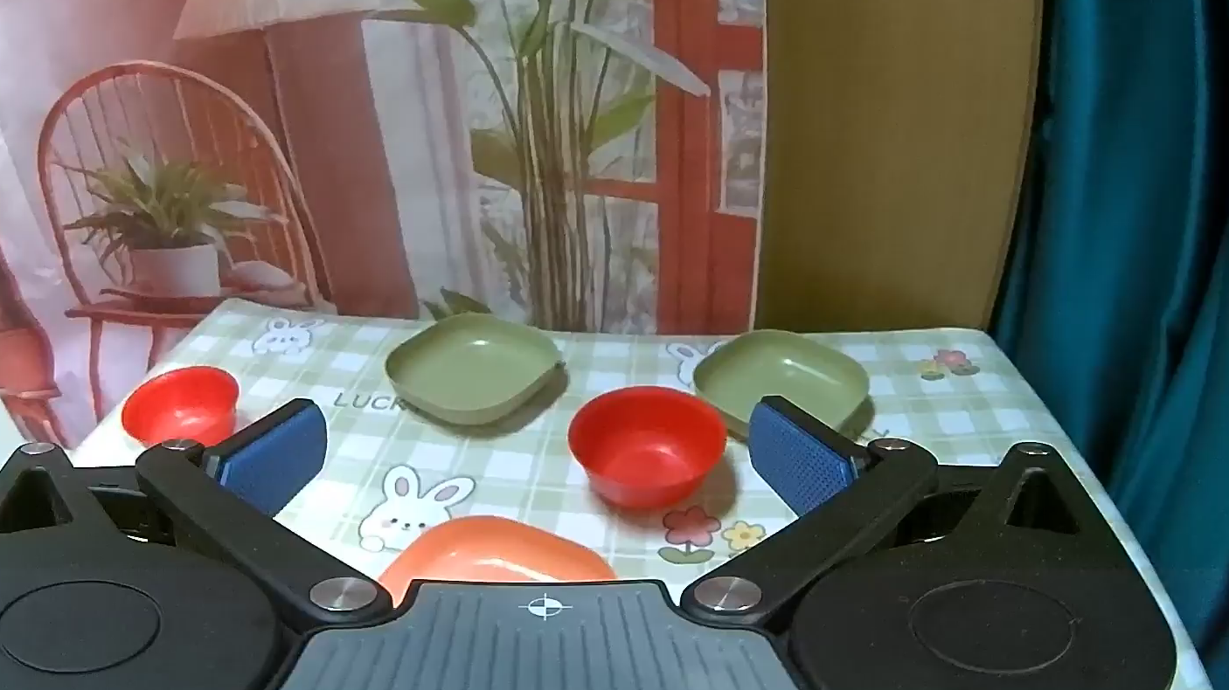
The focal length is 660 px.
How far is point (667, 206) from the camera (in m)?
0.663
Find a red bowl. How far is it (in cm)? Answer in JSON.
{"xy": [647, 445], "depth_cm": 50.4}
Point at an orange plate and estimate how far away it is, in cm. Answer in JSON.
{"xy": [477, 548], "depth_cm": 38.9}
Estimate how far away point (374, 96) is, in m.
0.645
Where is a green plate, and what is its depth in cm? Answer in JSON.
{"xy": [764, 362], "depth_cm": 59.8}
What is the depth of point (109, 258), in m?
0.772
